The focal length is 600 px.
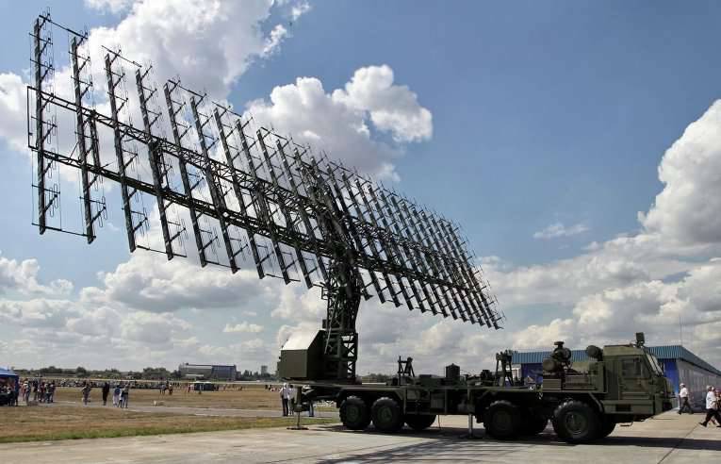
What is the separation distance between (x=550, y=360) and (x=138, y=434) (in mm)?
13883

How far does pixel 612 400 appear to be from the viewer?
1841 cm

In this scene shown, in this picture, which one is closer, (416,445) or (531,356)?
(416,445)

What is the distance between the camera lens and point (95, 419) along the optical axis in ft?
89.2

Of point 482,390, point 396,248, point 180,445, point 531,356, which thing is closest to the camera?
point 180,445

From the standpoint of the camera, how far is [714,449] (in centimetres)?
1694

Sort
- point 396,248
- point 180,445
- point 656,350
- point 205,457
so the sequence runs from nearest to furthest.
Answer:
point 205,457
point 180,445
point 396,248
point 656,350

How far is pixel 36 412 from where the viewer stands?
3164cm

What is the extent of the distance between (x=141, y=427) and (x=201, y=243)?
23.2 ft

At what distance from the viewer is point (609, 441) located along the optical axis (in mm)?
19109

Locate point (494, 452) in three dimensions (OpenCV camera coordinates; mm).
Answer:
(3579, 5885, 15922)

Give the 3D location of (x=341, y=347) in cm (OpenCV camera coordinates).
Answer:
(-82, 501, 2583)

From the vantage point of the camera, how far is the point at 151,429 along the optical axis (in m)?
20.8

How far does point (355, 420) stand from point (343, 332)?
454 centimetres

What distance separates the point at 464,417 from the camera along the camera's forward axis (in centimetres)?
3534

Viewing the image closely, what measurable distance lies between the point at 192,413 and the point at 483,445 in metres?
19.3

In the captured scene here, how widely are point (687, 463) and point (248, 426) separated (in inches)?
617

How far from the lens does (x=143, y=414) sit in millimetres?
30531

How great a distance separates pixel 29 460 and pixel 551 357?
50.5 ft

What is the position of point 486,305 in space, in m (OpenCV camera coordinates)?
(8.84, 5.11, 41.69)

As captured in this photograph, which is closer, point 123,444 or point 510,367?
point 123,444

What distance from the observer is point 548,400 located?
19625 mm

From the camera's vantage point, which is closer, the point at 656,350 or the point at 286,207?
the point at 286,207
